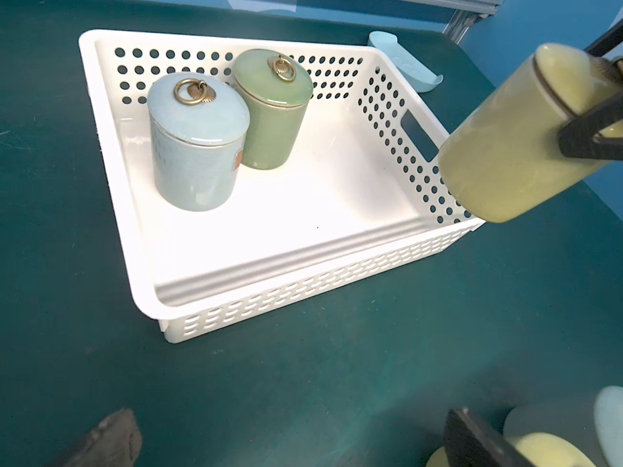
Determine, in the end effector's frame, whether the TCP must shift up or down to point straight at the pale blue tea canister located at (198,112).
up
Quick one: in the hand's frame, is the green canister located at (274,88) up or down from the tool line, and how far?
up 65 mm
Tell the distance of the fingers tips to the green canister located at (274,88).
~256 mm
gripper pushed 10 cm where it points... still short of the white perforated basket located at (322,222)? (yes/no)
yes
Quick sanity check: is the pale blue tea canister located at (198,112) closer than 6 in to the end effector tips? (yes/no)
no
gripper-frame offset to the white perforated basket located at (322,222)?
right 31 mm, then down 56 mm, then forward 242 mm
